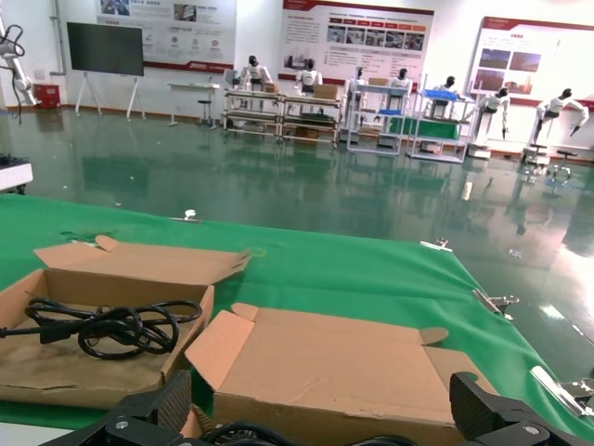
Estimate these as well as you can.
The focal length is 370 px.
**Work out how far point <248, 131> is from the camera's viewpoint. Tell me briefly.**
The depth is 649 cm.

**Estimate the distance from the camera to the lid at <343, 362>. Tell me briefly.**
I'd say 42 cm.

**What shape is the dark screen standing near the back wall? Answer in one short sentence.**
The screen is rectangular.

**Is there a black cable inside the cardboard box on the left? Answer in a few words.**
Yes, there is.

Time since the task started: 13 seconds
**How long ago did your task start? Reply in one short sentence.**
The task started 13 seconds ago.

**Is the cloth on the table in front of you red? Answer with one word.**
No

